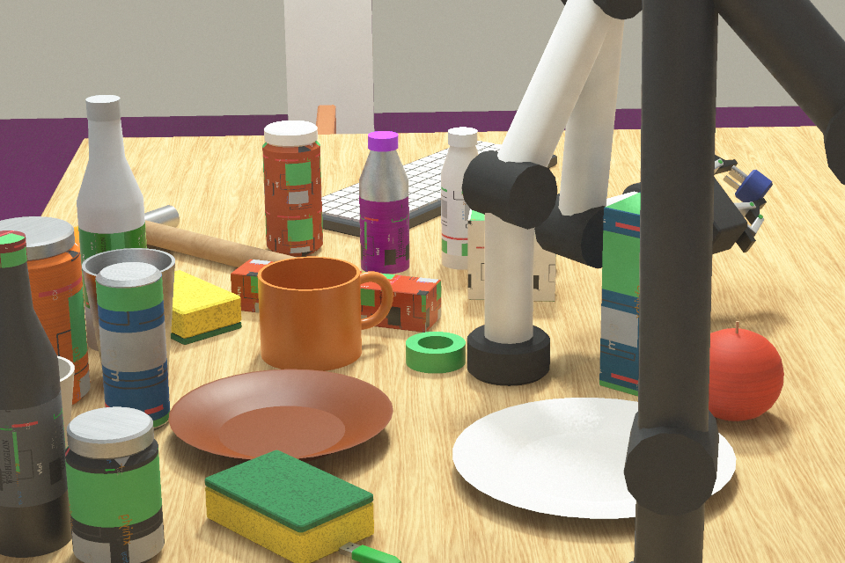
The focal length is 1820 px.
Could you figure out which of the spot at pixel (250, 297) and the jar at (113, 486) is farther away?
the spot at pixel (250, 297)

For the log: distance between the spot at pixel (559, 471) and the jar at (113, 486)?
36 cm

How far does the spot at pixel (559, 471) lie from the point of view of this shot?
141 cm

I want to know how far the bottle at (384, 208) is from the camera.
179 cm

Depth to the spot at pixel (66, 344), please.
153 cm

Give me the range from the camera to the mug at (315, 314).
160 cm

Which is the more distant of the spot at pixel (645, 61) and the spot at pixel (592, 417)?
the spot at pixel (592, 417)

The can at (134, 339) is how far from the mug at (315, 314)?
19 cm

